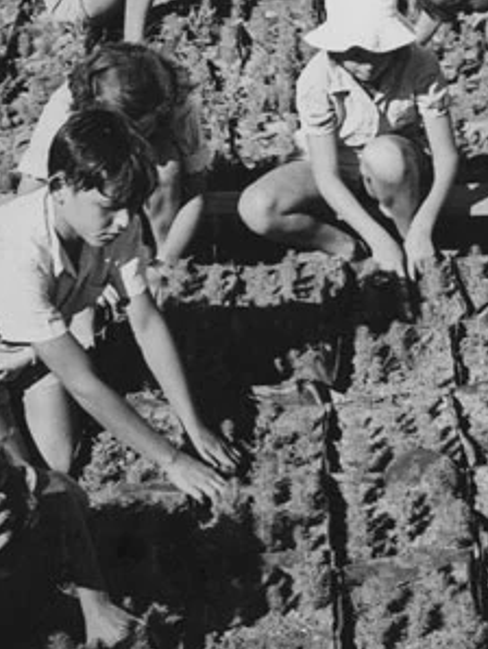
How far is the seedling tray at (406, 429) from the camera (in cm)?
399.8
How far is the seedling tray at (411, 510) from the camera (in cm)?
370.3
